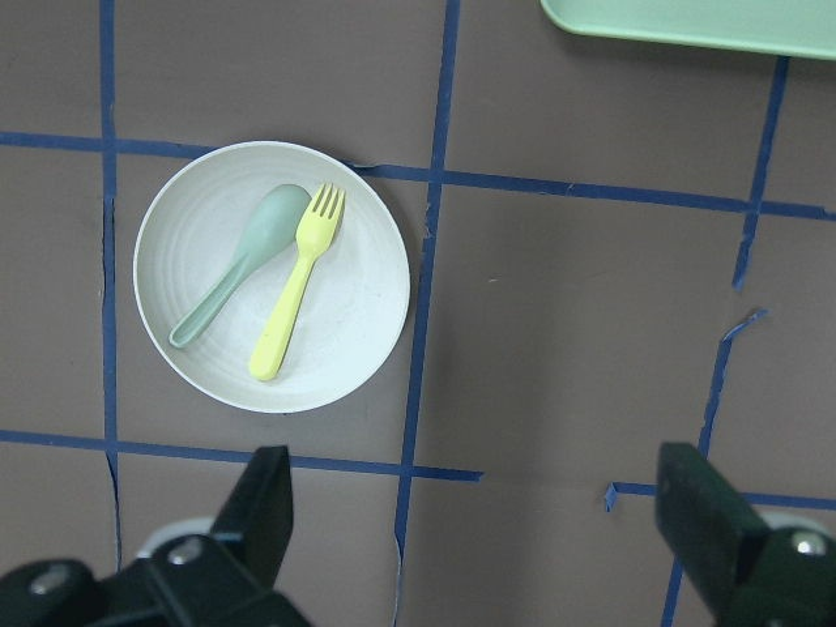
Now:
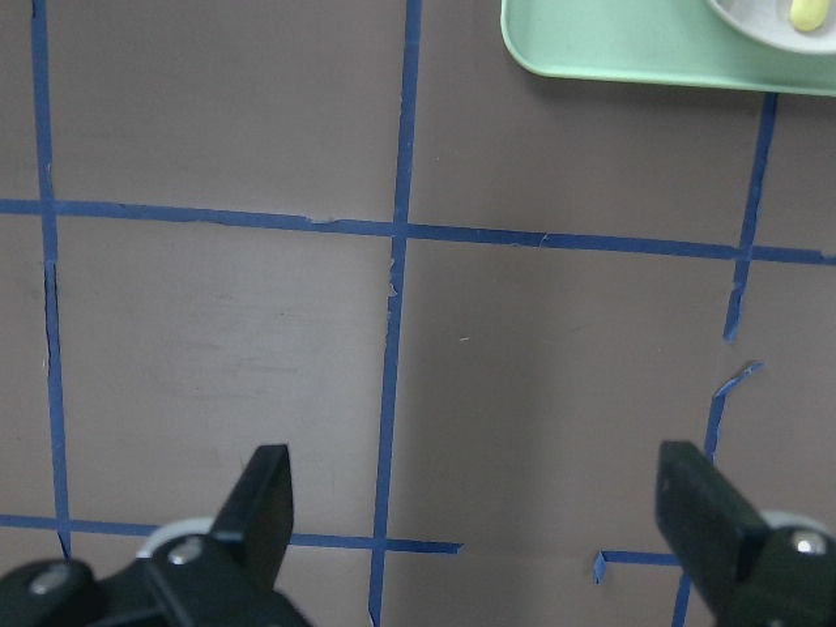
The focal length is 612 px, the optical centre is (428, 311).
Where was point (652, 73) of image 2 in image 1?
[675, 35]
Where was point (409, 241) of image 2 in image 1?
[444, 186]
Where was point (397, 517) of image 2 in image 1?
[424, 446]
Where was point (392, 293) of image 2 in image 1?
[427, 235]
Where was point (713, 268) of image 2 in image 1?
[725, 220]
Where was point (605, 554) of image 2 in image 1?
[616, 485]
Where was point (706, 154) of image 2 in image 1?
[721, 113]
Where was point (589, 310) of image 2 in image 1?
[609, 256]
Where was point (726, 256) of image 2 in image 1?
[737, 209]
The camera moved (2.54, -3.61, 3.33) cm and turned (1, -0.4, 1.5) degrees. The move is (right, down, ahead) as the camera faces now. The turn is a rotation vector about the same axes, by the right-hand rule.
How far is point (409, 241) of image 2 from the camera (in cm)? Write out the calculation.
In image 1: (444, 186)
Lens distortion: small
With the camera's turn undone = (444, 186) rotated by (-1, 0.4, -1.5) degrees = (445, 197)
Parallax in y = 197 − 241 = -44 px
Pixels from centre = 197 − 311 = -114 px
Depth = (focal length × move down − pixels from centre × move ahead) ÷ parallax = (612 × (-3.61) − (-114) × 3.33) ÷ (-44) = (-2209.32 − (-379.62)) ÷ (-44) = -1829.7 ÷ (-44) = 41.6 cm
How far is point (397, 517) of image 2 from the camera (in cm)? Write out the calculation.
In image 1: (424, 446)
Lens distortion: small
With the camera's turn undone = (424, 446) rotated by (-1, 0.4, -1.5) degrees = (432, 457)
Parallax in y = 457 − 517 = -60 px
Pixels from centre = 457 − 311 = 146 px
Depth = (focal length × move down − pixels from centre × move ahead) ÷ parallax = (612 × (-3.61) − 146 × 3.33) ÷ (-60) = (-2209.32 − 486.18) ÷ (-60) = -2695.5 ÷ (-60) = 44.9 cm
